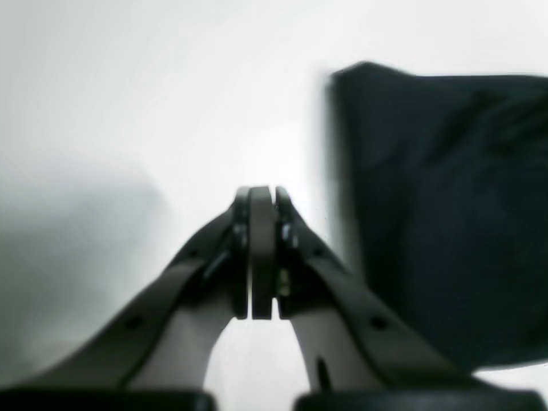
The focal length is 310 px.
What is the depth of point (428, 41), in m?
0.205
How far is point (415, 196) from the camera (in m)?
0.194
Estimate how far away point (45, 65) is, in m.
0.186
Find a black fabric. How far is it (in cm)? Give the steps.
Position in the image: (481, 150)
Edges: (475, 76), (475, 367)
Apparent size = 367 - 76 = 291 px
True size: about 18.2 cm
Distance from the camera = focal length * true size / apparent size = 310 * 18.2 / 291 = 19.4 cm
